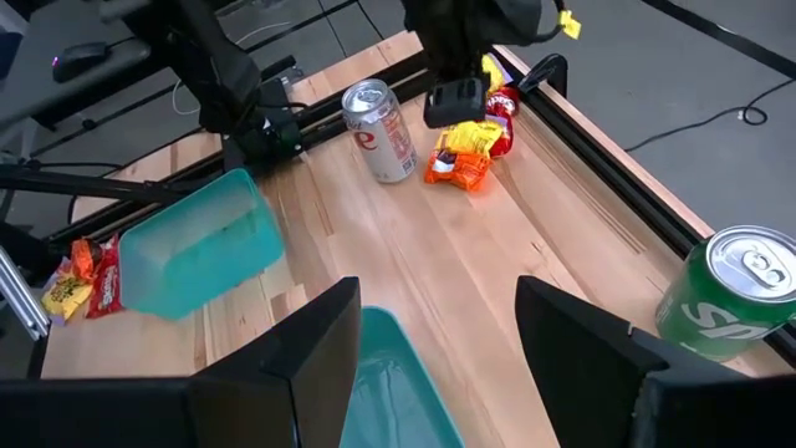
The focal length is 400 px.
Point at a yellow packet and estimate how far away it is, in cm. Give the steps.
Position in the image: (470, 137)
Edge pixels: (442, 132), (496, 140)
Span in the image = √((496 − 442)² + (140 − 132)²) = 55 px
Actual span ≈ 7.3 cm
Depth = focal length × actual span ÷ span in the image = 400 × 7.3 ÷ 55 = 53.1 cm
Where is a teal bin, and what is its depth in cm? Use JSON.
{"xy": [205, 244], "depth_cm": 56.1}
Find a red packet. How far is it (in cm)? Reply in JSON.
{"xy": [106, 298], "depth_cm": 54.2}
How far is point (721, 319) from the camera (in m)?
0.26
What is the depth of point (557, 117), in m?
0.51
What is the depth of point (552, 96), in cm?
53.0
